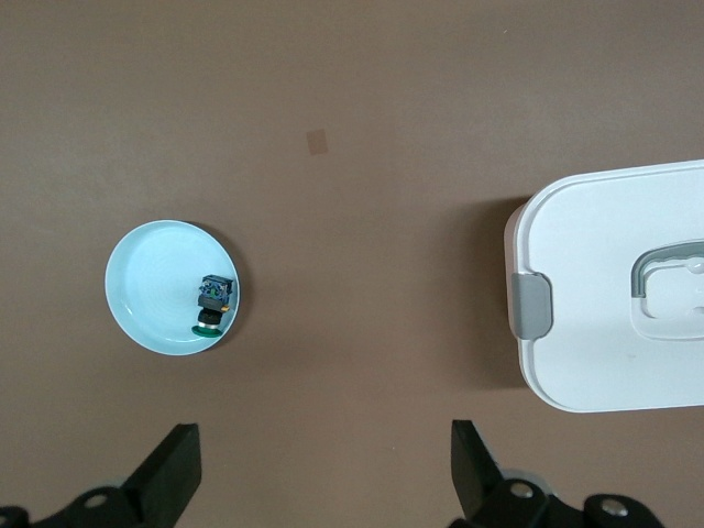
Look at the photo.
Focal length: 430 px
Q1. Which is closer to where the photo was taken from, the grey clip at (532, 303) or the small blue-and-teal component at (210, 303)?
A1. The grey clip.

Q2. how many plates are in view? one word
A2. One

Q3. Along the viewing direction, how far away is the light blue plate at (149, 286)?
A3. 23.3 inches.

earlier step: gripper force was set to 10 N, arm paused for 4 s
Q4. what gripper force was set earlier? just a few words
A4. 10 N

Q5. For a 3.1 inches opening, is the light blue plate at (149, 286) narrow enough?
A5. No.

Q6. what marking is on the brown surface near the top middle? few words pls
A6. a small darker brown square

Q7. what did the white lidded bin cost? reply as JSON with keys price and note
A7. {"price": null, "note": "can't tell the price from a photo"}

